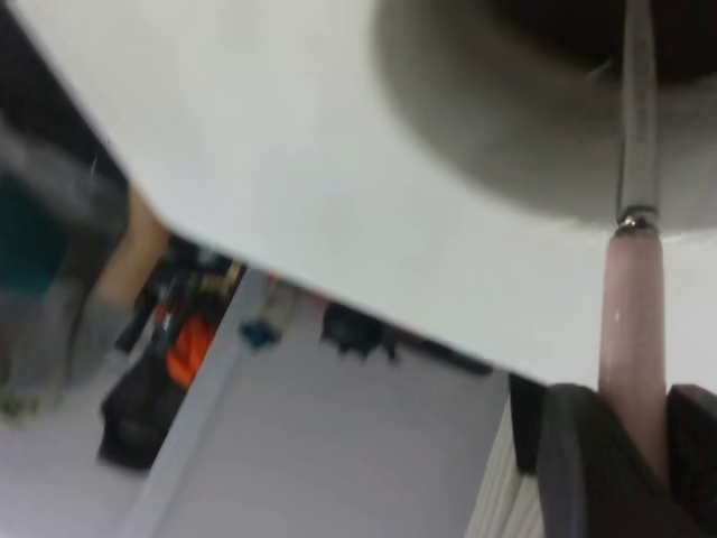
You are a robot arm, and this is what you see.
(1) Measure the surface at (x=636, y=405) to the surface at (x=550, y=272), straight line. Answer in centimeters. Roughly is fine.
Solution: 31 centimeters
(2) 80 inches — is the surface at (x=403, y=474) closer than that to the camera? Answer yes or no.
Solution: yes
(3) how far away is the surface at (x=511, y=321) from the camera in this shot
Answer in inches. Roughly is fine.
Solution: 20 inches
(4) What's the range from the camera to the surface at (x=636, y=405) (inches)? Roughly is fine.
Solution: 4 inches
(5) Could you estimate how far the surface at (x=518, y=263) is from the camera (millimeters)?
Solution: 418 millimeters
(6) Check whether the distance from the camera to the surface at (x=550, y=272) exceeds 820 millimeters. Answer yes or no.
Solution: no
